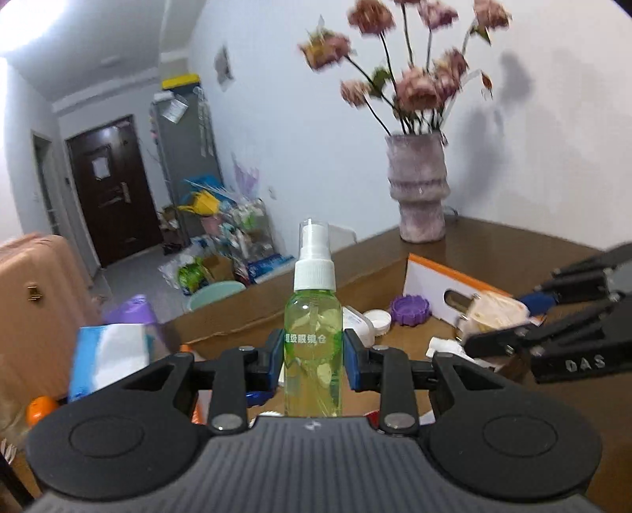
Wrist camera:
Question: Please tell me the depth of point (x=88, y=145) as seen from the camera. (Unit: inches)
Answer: Close to 122.7 inches.

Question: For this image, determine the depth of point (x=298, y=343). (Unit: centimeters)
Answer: It's about 13.0 centimeters away.

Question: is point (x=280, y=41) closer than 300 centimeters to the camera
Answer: yes

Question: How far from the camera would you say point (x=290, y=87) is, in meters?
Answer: The depth is 1.240 meters.

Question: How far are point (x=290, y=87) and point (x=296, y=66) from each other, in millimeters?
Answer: I'd say 126 millimeters.

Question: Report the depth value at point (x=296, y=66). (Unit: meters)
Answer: About 1.129 meters from the camera.

